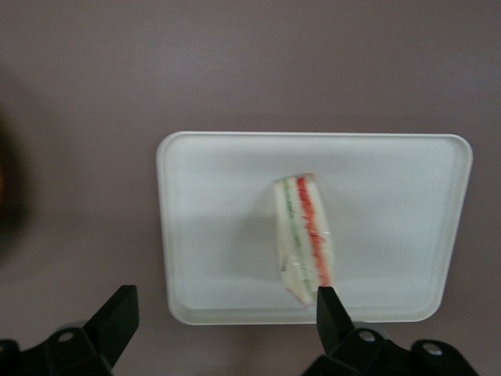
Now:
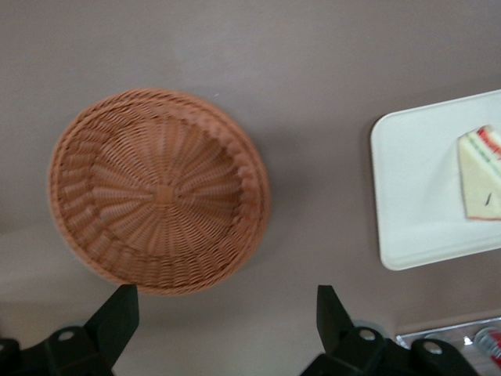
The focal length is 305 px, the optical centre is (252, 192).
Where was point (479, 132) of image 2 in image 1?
[298, 180]
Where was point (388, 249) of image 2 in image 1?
[181, 297]
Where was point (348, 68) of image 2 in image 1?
[137, 62]
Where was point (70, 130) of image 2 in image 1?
out of view
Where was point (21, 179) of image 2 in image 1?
out of view
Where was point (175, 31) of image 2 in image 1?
out of view
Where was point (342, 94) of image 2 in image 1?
[128, 93]
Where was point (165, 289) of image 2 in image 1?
out of view
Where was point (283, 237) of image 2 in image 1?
[49, 254]
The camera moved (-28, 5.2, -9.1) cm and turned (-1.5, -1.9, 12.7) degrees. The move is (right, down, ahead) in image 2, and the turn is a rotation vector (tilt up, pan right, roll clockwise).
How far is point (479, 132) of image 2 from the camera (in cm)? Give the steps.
Match in image 1: (298, 180)
Lens distortion: small
Without the rotation = (298, 180) rotated by (1.5, 1.9, -12.7) degrees = (304, 161)
Shift in x = 304 − 479 = -175 px
Pixels from centre = 304 − 252 = 52 px
Depth = (focal length × move right − pixels from centre × move ahead) ÷ shift = (305 × (-28) − 52 × (-9.1)) ÷ (-175) = (-8540 − (-473.2)) ÷ (-175) = -8066.8 ÷ (-175) = 46.1 cm
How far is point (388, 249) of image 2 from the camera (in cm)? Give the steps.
Match in image 1: (181, 297)
Lens distortion: small
Without the rotation = (181, 297) rotated by (1.5, 1.9, -12.7) degrees = (216, 299)
Shift in x = 216 − 388 = -172 px
Pixels from centre = 216 − 252 = -36 px
Depth = (focal length × move right − pixels from centre × move ahead) ÷ shift = (305 × (-28) − (-36) × (-9.1)) ÷ (-172) = (-8540 − 327.6) ÷ (-172) = -8867.6 ÷ (-172) = 51.6 cm
